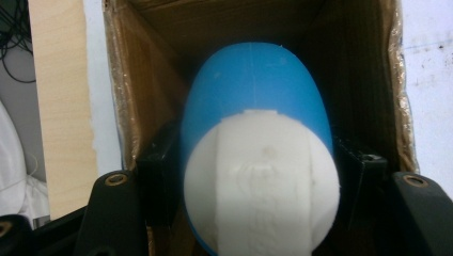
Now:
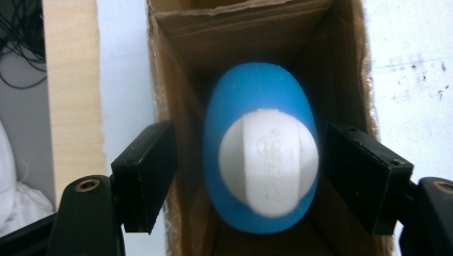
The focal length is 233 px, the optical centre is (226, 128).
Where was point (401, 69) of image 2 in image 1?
[425, 51]
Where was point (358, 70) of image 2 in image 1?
[384, 46]
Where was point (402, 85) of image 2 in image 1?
[426, 69]
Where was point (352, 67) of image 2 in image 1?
[373, 41]
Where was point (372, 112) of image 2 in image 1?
[403, 102]
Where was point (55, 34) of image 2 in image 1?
[40, 22]
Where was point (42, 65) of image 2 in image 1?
hidden
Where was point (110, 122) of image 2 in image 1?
[100, 116]
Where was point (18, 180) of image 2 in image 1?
[28, 174]
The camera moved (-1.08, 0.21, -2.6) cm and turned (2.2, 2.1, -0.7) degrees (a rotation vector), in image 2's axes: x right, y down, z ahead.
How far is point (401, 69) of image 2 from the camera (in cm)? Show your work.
In image 1: (425, 51)
Lens distortion: small
Without the rotation = (425, 51) rotated by (-2.2, -2.1, 0.7) degrees = (409, 65)
Disparity in x = 409 − 401 = 8 px, too small to triangulate
Estimated depth ≈ 26.2 cm
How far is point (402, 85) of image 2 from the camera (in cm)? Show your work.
In image 1: (426, 69)
Lens distortion: small
Without the rotation = (426, 69) rotated by (-2.2, -2.1, 0.7) degrees = (411, 82)
Disparity in x = 411 − 402 = 9 px, too small to triangulate
Estimated depth ≈ 26.0 cm
